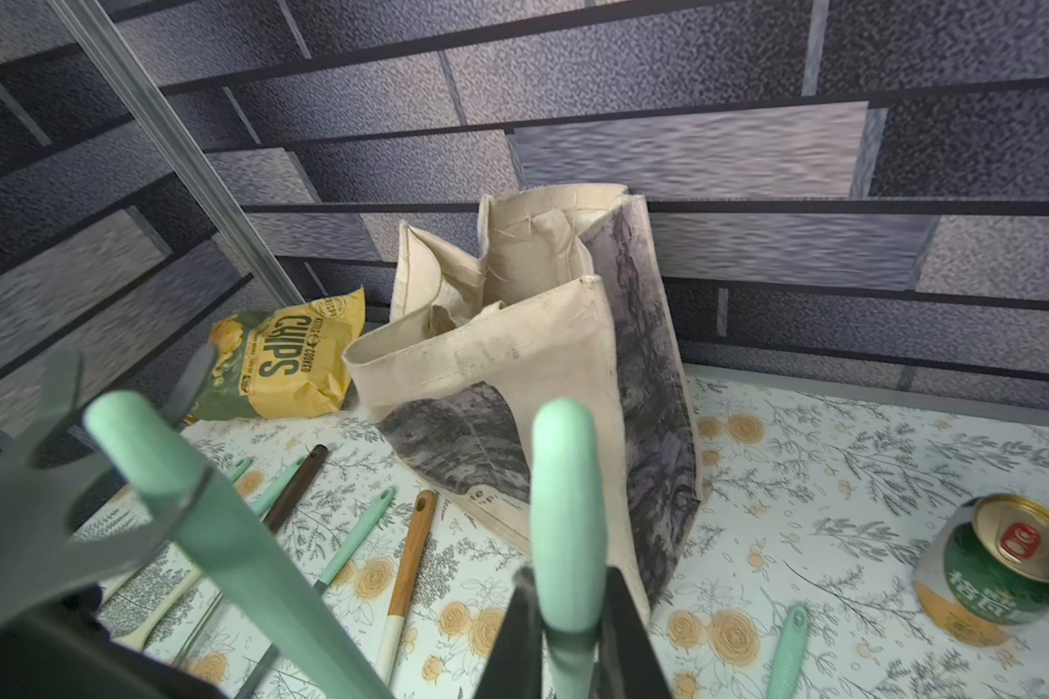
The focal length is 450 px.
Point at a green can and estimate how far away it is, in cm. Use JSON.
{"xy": [1004, 557], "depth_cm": 28.6}
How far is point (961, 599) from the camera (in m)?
0.316
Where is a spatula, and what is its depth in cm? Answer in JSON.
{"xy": [565, 480], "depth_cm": 6.7}
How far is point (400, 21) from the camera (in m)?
0.471
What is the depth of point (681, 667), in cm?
37.6
